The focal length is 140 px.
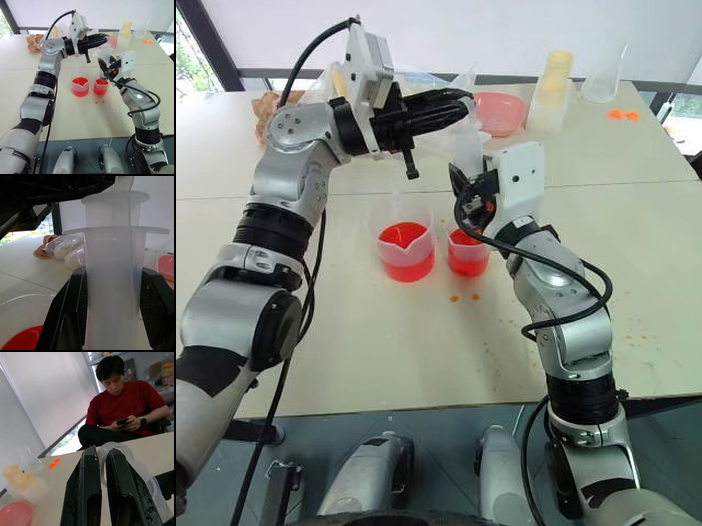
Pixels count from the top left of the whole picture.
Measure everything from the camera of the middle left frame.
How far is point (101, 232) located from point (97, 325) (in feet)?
0.191

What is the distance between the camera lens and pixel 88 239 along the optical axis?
0.269ft

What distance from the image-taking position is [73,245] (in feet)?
1.520

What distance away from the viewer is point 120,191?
0.247 ft

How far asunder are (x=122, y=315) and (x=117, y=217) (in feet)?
0.187

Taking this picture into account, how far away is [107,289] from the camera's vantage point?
0.083 metres

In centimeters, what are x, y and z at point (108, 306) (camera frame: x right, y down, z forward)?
(1.3, 2.6, 8.5)

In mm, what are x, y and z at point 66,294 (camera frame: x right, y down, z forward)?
(-9, 15, 67)

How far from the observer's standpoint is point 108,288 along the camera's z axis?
0.083 meters

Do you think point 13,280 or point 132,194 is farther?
point 13,280

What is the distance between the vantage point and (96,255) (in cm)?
8.2

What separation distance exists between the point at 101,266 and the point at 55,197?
50 mm

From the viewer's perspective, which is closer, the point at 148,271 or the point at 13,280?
the point at 148,271

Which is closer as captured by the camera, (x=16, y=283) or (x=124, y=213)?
(x=124, y=213)

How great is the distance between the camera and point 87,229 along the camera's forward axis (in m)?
0.081

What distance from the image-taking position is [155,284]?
2.66 inches

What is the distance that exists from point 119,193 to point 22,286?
378 millimetres
